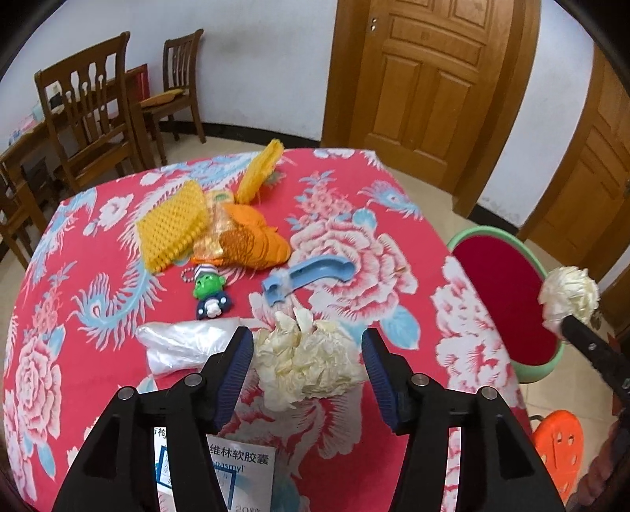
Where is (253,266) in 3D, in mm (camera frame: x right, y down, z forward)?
(-43, -3, 186)

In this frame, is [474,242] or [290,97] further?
[290,97]

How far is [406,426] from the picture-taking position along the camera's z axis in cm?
6.2

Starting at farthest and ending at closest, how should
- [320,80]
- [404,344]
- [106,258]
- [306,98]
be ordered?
[306,98], [320,80], [106,258], [404,344]

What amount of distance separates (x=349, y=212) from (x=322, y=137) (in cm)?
125.6

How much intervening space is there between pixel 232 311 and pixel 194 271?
4.5 cm

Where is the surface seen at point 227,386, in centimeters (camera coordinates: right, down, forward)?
(-3.0, 4.3, 7.9)

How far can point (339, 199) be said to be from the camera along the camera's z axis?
10.94 inches

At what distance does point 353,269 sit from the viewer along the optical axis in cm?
19.7

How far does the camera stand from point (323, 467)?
0.382 feet

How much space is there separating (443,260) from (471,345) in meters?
0.098

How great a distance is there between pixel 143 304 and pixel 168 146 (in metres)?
1.980

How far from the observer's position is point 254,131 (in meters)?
1.462

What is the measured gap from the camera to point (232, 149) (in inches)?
58.71

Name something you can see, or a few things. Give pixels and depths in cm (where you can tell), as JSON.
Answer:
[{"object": "blue scoop", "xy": [306, 276], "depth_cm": 20.1}, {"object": "floral tablecloth", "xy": [78, 355]}]

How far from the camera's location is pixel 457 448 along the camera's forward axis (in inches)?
4.71

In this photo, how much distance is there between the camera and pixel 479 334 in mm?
180

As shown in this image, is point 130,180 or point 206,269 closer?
point 206,269
